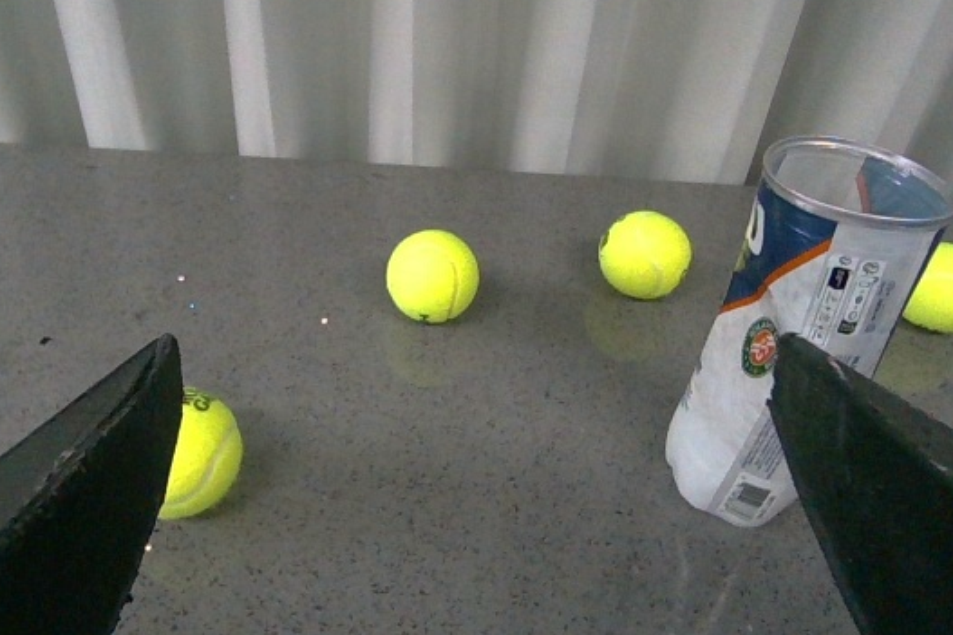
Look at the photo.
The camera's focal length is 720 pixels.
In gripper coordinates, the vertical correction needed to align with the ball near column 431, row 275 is 8.6 in down.
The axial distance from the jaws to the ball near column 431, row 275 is 13.3 in.
